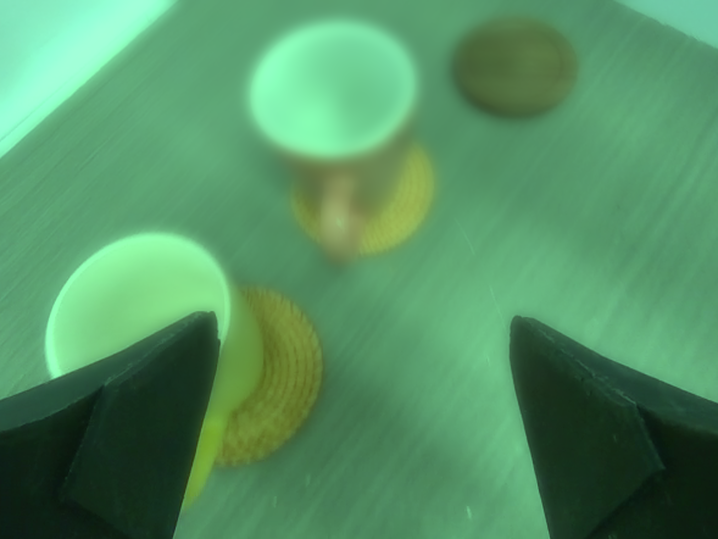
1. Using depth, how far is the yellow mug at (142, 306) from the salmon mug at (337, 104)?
16.0 centimetres
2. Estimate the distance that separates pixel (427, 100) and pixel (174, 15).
22.9 centimetres
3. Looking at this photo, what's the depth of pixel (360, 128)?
33.4 centimetres
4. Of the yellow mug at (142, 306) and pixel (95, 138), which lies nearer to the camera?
The yellow mug at (142, 306)
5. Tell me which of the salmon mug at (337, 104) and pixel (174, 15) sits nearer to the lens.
The salmon mug at (337, 104)
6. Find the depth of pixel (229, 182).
37.6 centimetres
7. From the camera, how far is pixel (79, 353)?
22.9 centimetres
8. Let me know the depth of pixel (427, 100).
38.7 centimetres
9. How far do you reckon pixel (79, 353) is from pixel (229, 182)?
17.9 centimetres
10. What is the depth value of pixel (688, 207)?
33.9 centimetres
